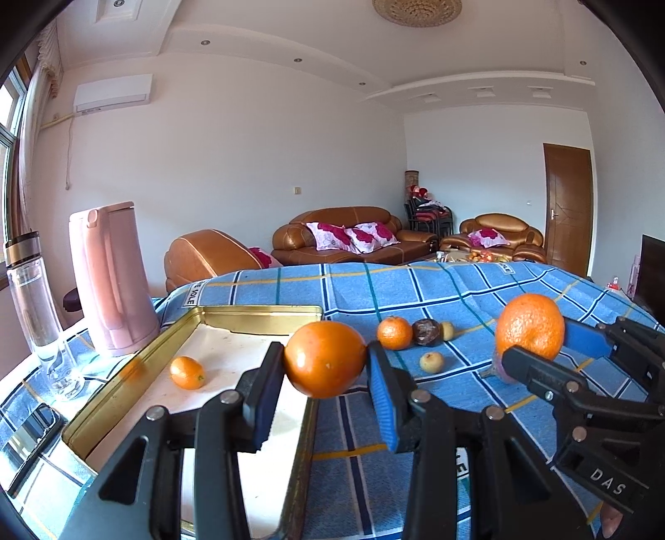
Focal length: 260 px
the pink kettle near (110,278) depth (from camera) (cm)	25.5
deeper object, pixel (288,156) vs the gold tin tray near (258,318)	pixel (288,156)
the dark passion fruit near (427,331) distance to camera (cm)	30.9
real distance pixel (140,361) to the gold tin tray near (258,318) (cm)	17.4
farther object (the small mandarin near (187,372) | pixel (333,222))	pixel (333,222)
